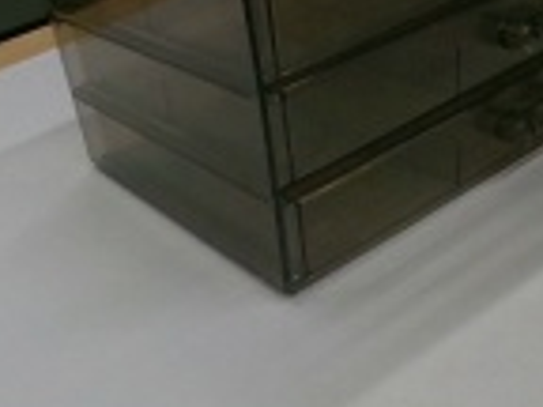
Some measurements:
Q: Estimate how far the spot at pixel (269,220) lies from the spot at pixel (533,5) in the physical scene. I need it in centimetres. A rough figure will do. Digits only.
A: 12
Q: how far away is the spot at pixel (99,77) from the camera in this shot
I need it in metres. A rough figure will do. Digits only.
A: 0.31
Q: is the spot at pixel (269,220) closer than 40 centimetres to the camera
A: Yes.
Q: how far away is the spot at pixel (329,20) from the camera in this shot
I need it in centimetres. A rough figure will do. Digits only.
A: 24
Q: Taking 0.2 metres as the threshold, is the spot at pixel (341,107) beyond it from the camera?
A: Yes.
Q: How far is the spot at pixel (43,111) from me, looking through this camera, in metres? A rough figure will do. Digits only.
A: 0.42
